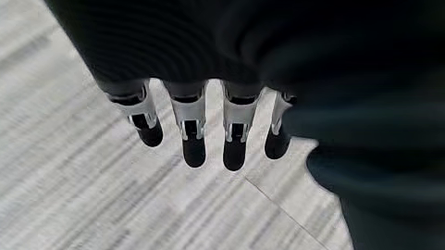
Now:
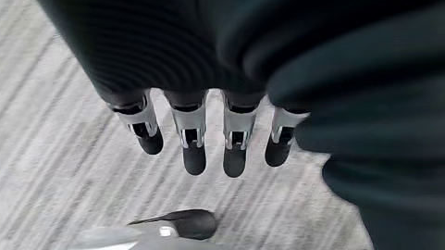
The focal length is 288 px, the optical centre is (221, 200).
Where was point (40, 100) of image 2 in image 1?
[100, 155]
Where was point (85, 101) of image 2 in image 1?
[138, 163]
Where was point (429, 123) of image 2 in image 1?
on the gripper
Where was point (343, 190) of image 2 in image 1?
on the gripper
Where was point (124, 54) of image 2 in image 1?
on the gripper
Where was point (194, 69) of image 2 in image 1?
on the gripper
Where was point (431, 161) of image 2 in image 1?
on the gripper
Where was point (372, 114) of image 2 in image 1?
on the gripper
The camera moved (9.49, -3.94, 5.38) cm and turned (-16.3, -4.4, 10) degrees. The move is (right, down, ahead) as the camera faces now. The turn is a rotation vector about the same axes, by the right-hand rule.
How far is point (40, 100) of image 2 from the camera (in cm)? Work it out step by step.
Same point in image 1: (100, 155)
Lens distortion: small
Corrected for the turn = (100, 155) rotated by (16.3, 4.4, -10) degrees = (103, 90)
Parallax in x = 103 - 40 = 63 px
Pixels from centre = 103 - 221 = -118 px
Depth = (focal length * move right - pixels from centre * move ahead) / parallax = (288 * 9.49 - (-118) * 5.38) / 63 = (2733.12 - (-634.84)) / 63 = 3367.96 / 63 = 53.5 cm
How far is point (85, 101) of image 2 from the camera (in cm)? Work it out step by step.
Same point in image 1: (138, 163)
Lens distortion: small
Corrected for the turn = (138, 163) rotated by (16.3, 4.4, -10) degrees = (144, 91)
Parallax in x = 144 - 85 = 59 px
Pixels from centre = 144 - 221 = -77 px
Depth = (focal length * move right - pixels from centre * move ahead) / parallax = (288 * 9.49 - (-77) * 5.38) / 59 = (2733.12 - (-414.26)) / 59 = 3147.38 / 59 = 53.3 cm
